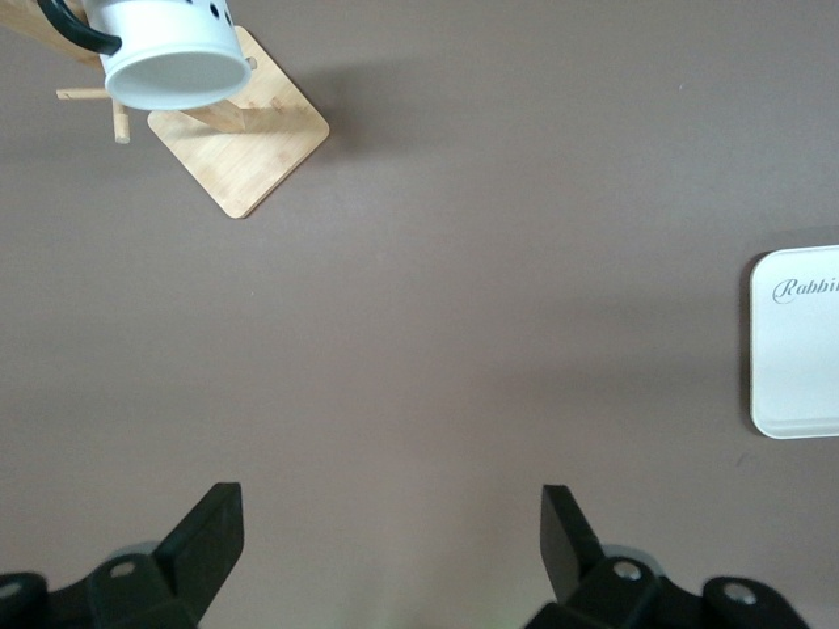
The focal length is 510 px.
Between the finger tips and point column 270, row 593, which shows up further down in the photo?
point column 270, row 593
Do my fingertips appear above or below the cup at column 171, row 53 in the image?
below
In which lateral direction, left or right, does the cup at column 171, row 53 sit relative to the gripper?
left
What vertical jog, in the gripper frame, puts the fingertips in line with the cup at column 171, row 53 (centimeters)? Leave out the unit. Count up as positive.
21.2
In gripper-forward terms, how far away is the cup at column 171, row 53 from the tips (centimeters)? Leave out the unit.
16.3
